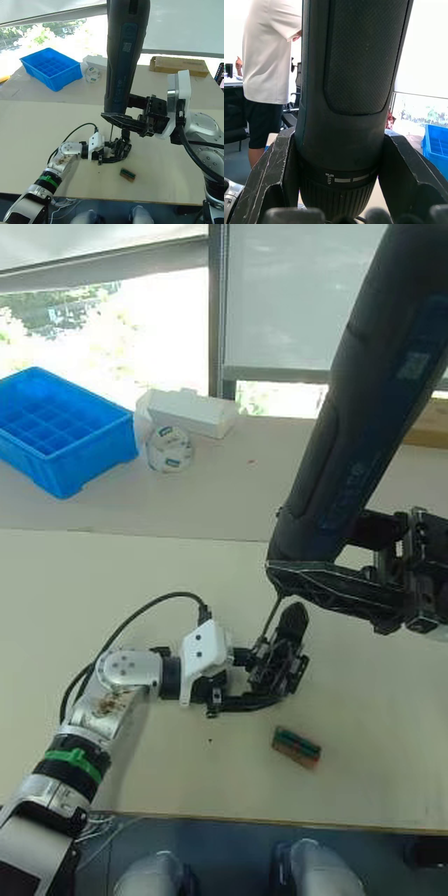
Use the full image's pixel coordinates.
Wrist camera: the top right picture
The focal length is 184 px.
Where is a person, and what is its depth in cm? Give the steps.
Position in the image: (272, 56)
Edges: (243, 77), (288, 86)
Span in pixels = √((288 − 243)² + (86 − 77)²) = 46 px
Actual span ≈ 24.6 cm
Distance = focal length × actual span / span in pixels = 184 × 24.6 / 46 = 98.4 cm
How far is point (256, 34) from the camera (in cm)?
89.9
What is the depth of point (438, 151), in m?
0.620
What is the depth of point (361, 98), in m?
0.062
